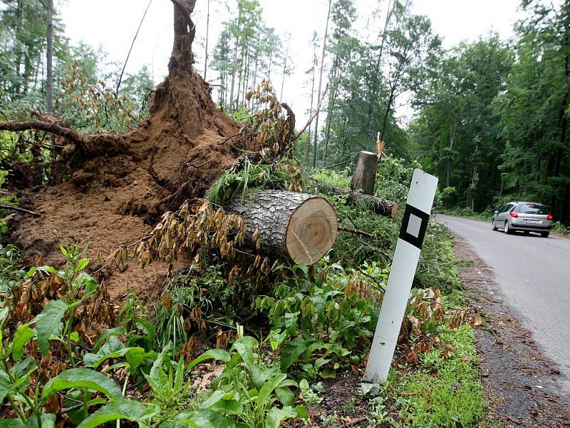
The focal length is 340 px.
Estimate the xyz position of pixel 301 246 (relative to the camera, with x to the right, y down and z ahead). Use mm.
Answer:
(152, 294, 3082)

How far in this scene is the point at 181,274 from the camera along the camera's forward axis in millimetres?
3186

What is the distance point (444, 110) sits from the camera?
31641 mm

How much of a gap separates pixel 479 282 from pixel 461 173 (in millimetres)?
36752

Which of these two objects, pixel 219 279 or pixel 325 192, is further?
pixel 325 192

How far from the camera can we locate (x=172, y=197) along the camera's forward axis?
13.6 ft

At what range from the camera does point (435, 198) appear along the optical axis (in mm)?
10969

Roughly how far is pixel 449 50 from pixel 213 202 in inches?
1356

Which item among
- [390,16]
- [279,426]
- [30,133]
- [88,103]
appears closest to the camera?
[279,426]

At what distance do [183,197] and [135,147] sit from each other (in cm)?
142

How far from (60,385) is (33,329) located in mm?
529

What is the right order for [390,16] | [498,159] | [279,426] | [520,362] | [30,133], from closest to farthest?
[279,426]
[520,362]
[30,133]
[390,16]
[498,159]

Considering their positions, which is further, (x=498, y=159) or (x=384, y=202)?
(x=498, y=159)

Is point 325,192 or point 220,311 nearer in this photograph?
point 220,311

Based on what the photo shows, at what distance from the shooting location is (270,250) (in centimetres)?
316

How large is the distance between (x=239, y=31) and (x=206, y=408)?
94.4 ft

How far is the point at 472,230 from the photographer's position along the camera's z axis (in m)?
13.6

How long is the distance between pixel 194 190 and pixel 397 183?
5.58 meters

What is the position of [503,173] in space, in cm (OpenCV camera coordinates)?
(1751, -323, 2722)

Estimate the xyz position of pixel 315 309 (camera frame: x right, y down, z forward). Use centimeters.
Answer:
(24, 74, 263)

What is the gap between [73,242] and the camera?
3.65 meters

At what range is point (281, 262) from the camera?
128 inches

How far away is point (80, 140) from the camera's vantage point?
4.51 meters
